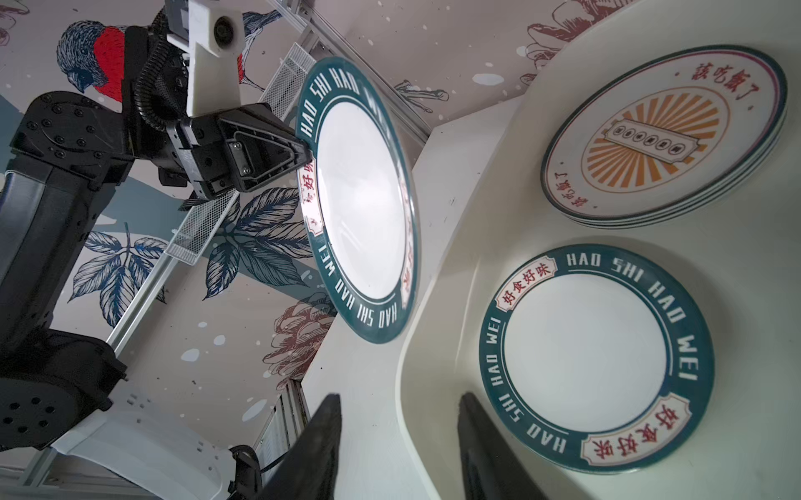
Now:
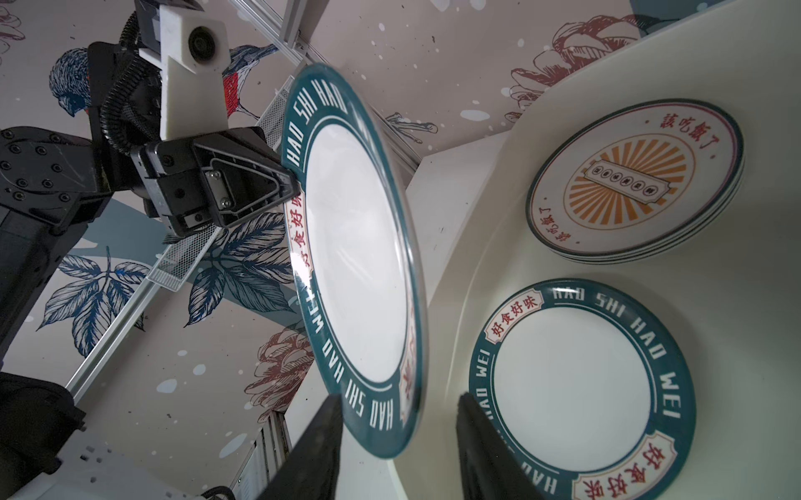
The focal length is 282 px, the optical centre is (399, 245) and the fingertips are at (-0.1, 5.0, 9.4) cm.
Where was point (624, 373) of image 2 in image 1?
[639, 337]
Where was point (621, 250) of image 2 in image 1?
[641, 213]
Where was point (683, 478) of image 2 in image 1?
[698, 436]
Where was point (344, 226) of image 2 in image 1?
[355, 193]
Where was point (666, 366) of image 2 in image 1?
[684, 330]
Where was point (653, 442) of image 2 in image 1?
[666, 403]
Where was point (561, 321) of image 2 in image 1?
[575, 287]
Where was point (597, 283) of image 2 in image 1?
[614, 248]
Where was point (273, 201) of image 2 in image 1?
[288, 167]
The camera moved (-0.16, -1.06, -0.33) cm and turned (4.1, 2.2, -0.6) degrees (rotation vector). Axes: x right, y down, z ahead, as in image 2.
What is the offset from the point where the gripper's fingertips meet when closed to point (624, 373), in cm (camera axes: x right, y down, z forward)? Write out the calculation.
Same point in image 1: (639, 337)
Lens distortion: small, but non-square pixels can throw off triangulation
Depth ≈ 22.7 cm
Right of the camera ≈ 18.2 cm
Down from the camera ≈ 9.6 cm
From the fingertips = (right, down, depth) − fingertips = (18.2, 9.6, 22.7) − (-0.1, 5.0, 9.4) = (18.3, 4.6, 13.3) cm
Would closing now pinch that exact spot? no
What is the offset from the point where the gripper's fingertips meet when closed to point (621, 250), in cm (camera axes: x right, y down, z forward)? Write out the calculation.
Same point in image 1: (641, 213)
Lens distortion: small, but non-square pixels can throw off triangulation
Depth ≈ 25.4 cm
Right of the camera = (x − centre x) × depth ÷ focal length = (621 − 399) × 25.4 ÷ 282 = 20.0 cm
Down from the camera = (y − centre y) × depth ÷ focal length = (250 − 245) × 25.4 ÷ 282 = 0.5 cm
From the fingertips = (right, down, depth) − fingertips = (20.0, 0.5, 25.4) − (-0.1, 5.0, 9.4) = (20.1, -4.5, 16.0) cm
Would closing now pinch that exact spot? no
